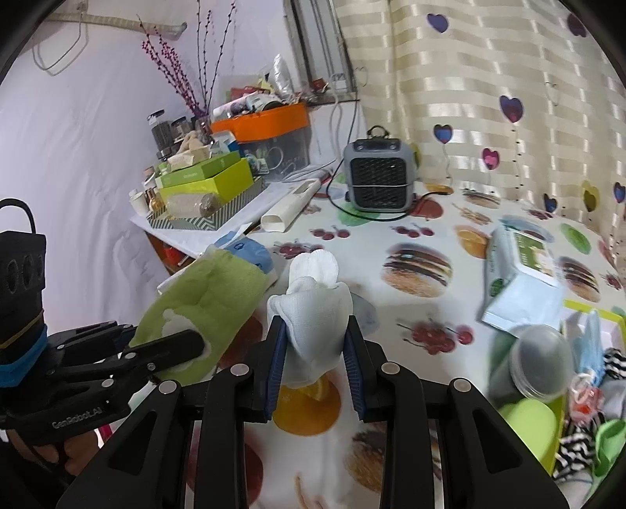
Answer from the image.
depth to pixel <356, 275>: 30.9 centimetres
depth to pixel <380, 208>: 40.7 centimetres
depth to pixel <401, 284>: 28.2 centimetres
depth to pixel <294, 75>: 56.7 centimetres
depth to pixel <171, 388>: 6.3 centimetres
